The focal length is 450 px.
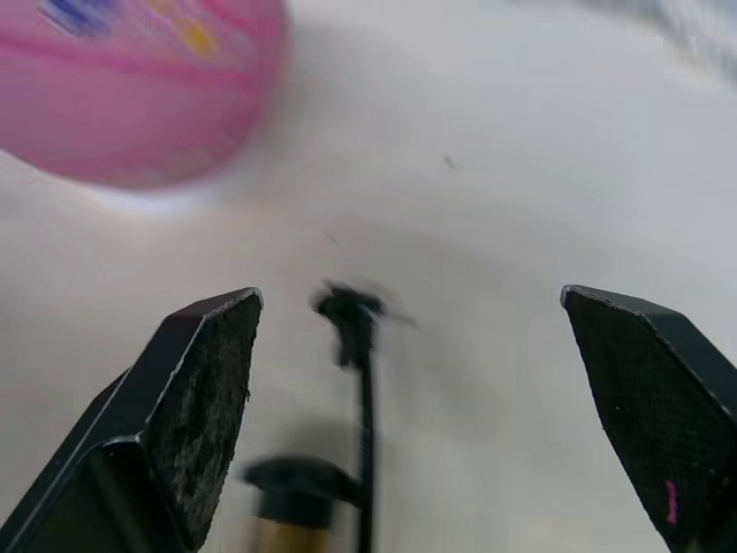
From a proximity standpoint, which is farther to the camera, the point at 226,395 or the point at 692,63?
the point at 692,63

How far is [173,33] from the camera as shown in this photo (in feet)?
0.69

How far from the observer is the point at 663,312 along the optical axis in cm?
7.4

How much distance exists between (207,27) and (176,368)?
21.6 centimetres

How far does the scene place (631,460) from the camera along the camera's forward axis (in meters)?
0.08

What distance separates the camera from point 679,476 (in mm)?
65

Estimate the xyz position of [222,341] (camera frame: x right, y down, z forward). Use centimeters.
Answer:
(-2.6, 1.2, 7.8)

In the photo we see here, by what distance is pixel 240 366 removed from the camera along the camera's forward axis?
87 mm

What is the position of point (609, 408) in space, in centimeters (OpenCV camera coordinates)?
(4.5, 2.5, 8.3)

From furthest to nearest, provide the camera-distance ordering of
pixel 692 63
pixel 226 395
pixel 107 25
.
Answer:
pixel 692 63
pixel 107 25
pixel 226 395

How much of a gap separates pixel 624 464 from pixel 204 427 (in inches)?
2.84

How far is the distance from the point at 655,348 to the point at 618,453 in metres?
0.02

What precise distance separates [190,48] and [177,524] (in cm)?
22.6

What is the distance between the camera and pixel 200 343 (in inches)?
2.74

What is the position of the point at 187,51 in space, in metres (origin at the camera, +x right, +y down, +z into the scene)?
(-0.091, -0.111, 0.220)

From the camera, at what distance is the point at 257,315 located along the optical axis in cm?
10.1

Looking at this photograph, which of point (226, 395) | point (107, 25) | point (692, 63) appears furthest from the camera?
point (692, 63)

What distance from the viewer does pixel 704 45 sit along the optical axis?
0.37 meters

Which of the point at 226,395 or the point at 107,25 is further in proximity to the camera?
the point at 107,25

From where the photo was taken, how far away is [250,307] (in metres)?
0.10
